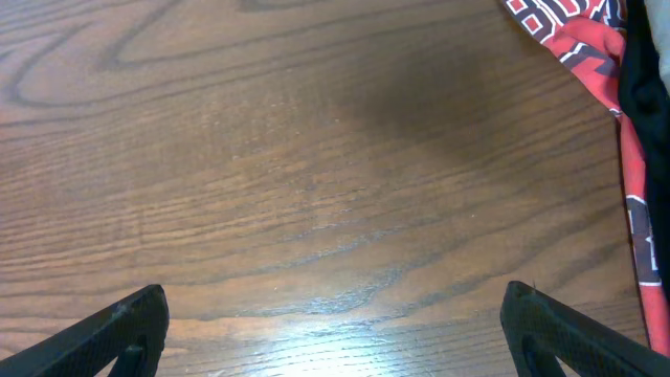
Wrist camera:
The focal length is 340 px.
the red printed garment at (578, 26) vertical displacement from TCP boresight, wrist camera (cm) ... up 7.5
lateral correction for the red printed garment at (578, 26) (cm) ... right 14.3
